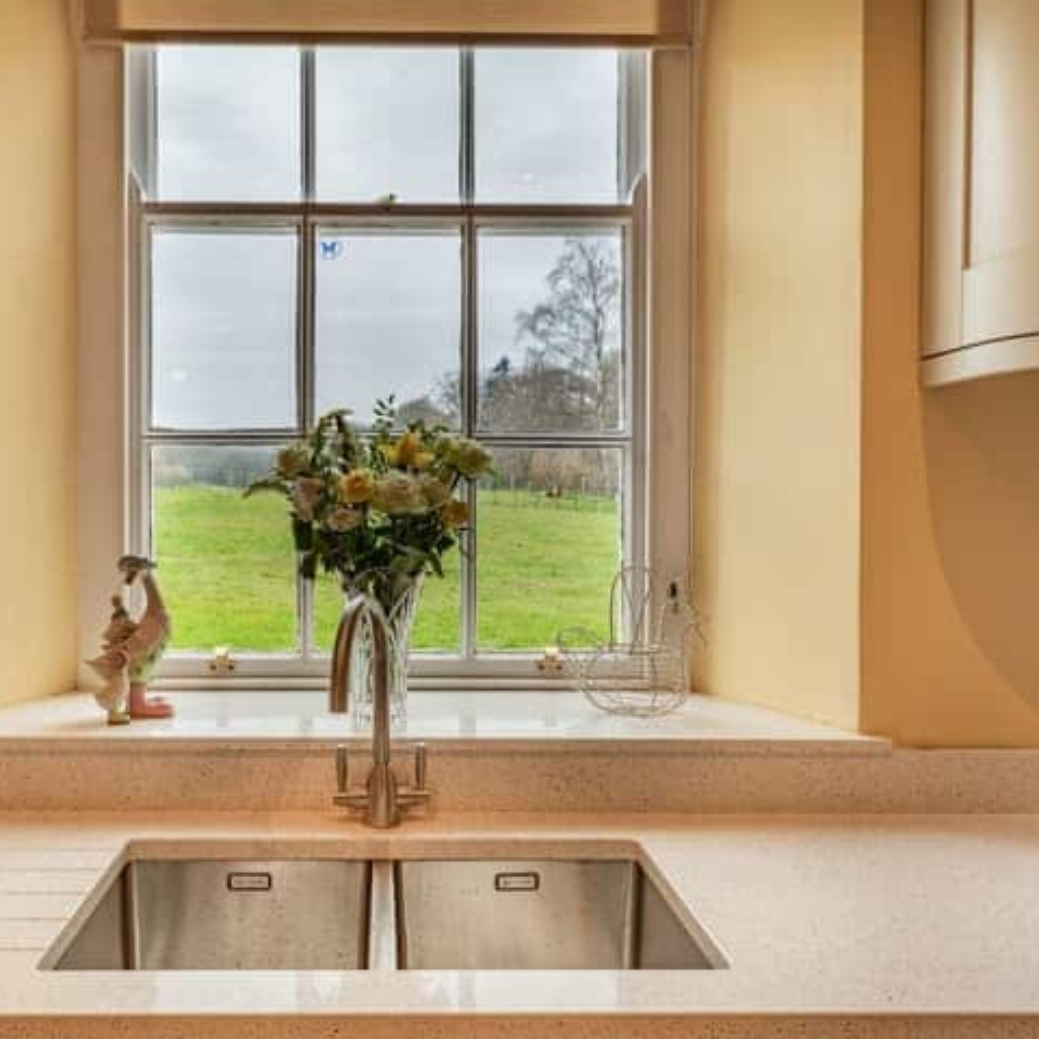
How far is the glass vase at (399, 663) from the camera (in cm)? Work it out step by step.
Edge pixels: (419, 577), (401, 730)
Physical span: about 24.0 cm
Span in the image = sqrt((419 - 401)^2 + (730 - 577)^2) = 154 px
Focal length: about 890 px
Depth = focal length * physical span / span in the image = 890 * 24.0 / 154 = 138.7 cm
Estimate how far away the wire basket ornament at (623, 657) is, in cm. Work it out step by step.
Edge pixels: (627, 564), (628, 717)
Physical span: about 28.0 cm
Span in the image = sqrt((628 - 627)^2 + (717 - 564)^2) = 153 px
Depth = focal length * physical span / span in the image = 890 * 28.0 / 153 = 162.9 cm
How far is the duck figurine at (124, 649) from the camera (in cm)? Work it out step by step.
Edge pixels: (124, 554), (129, 722)
Physical span: about 26.5 cm
Span in the image = sqrt((129 - 124)^2 + (722 - 554)^2) = 168 px
Depth = focal length * physical span / span in the image = 890 * 26.5 / 168 = 140.4 cm
